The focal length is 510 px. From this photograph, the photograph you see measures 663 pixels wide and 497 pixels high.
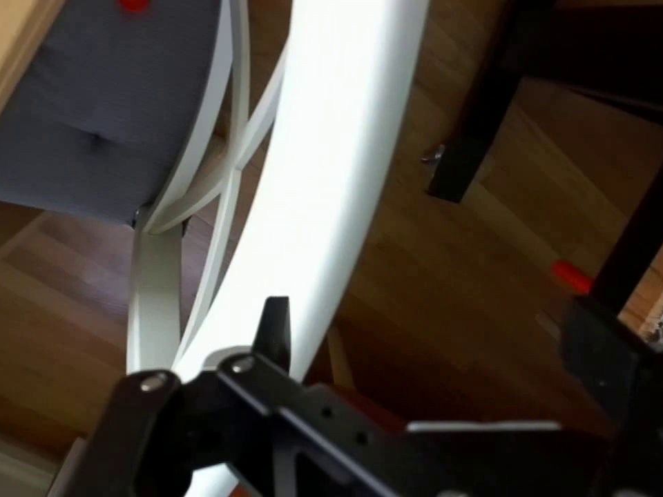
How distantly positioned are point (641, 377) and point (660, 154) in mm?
1350

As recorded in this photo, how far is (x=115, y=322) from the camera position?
125.8cm

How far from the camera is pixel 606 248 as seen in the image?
1.30 m

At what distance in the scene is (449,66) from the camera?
106.7cm

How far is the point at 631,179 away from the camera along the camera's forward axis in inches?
48.53

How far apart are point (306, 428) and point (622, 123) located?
1319 millimetres

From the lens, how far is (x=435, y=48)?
1.05 m

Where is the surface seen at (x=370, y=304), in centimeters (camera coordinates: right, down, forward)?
(9.9, 14.2, 129.1)

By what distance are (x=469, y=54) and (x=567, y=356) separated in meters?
1.03

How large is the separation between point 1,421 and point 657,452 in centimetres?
162.3

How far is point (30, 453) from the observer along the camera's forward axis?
137.0 cm

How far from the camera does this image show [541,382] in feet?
4.75

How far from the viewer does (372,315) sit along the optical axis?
4.280 ft

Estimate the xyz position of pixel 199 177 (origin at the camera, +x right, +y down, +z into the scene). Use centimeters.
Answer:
(-13.6, -7.4, 52.5)

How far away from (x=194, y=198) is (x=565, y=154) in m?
1.00

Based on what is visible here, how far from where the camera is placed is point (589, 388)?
14.3 cm

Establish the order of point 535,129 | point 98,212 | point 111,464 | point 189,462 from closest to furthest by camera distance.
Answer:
point 111,464
point 189,462
point 98,212
point 535,129

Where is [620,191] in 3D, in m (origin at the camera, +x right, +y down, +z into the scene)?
(0.708, -0.140, 1.241)

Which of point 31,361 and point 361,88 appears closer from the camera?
point 361,88

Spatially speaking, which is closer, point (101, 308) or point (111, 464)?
point (111, 464)

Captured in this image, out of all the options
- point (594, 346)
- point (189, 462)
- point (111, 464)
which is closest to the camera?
point (111, 464)

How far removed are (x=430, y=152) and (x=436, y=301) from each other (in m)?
0.40

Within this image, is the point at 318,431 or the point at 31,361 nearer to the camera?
the point at 318,431
